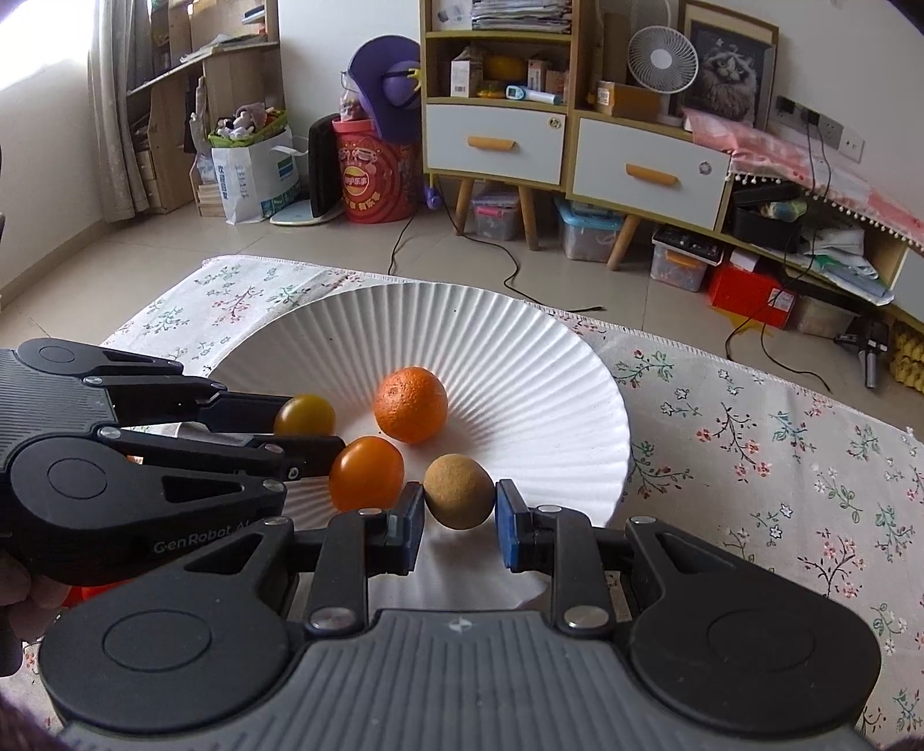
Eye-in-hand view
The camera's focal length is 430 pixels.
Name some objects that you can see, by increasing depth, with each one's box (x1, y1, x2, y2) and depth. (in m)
- orange tomato: [329, 436, 404, 512]; 0.172 m
- white plate: [211, 282, 629, 612]; 0.212 m
- white fan: [628, 26, 699, 95]; 0.707 m
- red box: [709, 261, 797, 329]; 0.870 m
- clear plastic storage box: [650, 243, 709, 292]; 0.975 m
- purple plastic object: [348, 35, 421, 144]; 1.028 m
- clear plastic storage box: [555, 196, 624, 262]; 1.039 m
- clear plastic storage box: [471, 191, 522, 241]; 1.106 m
- purple plastic object: [424, 185, 444, 210]; 1.124 m
- red bucket: [333, 120, 421, 224]; 1.178 m
- white shopping bag: [212, 127, 299, 224]; 1.253 m

